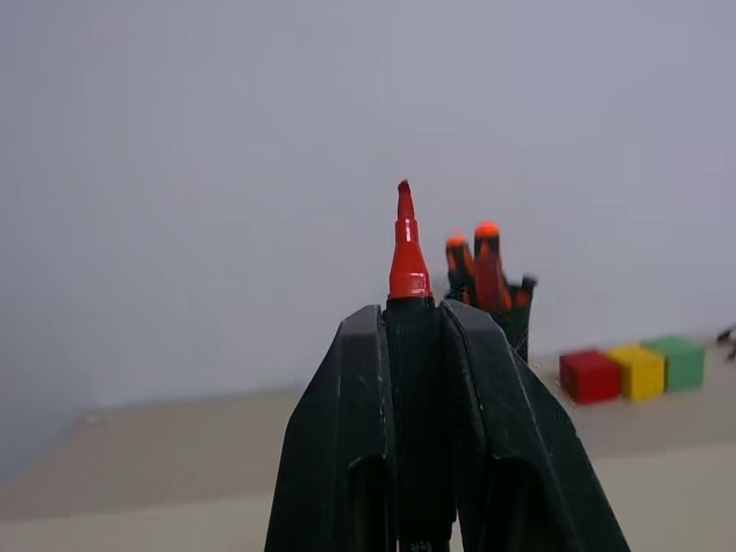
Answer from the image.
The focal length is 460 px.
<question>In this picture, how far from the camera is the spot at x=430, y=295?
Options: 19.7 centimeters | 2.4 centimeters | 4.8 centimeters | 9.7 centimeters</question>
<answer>9.7 centimeters</answer>
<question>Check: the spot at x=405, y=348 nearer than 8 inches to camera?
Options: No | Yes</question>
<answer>Yes</answer>
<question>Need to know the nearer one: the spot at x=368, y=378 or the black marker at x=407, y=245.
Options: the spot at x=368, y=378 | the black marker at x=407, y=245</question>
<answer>the spot at x=368, y=378</answer>
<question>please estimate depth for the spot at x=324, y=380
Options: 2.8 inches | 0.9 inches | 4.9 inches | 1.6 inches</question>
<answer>2.8 inches</answer>
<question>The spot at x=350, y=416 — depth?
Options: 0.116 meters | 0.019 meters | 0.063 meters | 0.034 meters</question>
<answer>0.063 meters</answer>
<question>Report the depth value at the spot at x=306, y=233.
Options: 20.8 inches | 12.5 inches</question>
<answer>20.8 inches</answer>
